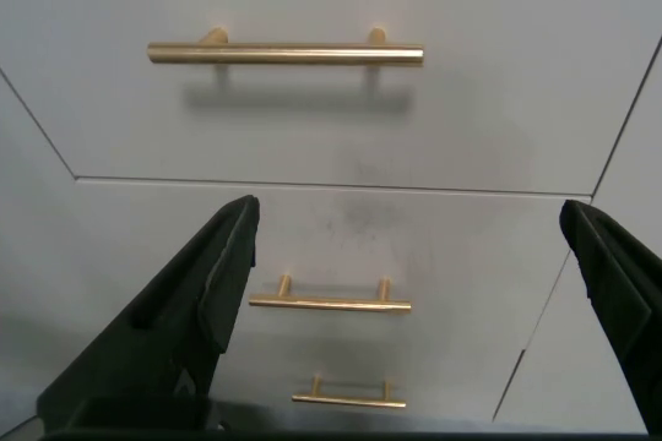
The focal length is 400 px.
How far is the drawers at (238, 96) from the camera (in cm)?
25.7
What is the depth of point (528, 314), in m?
0.428
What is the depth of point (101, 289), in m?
0.408
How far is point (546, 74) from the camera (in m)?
0.244
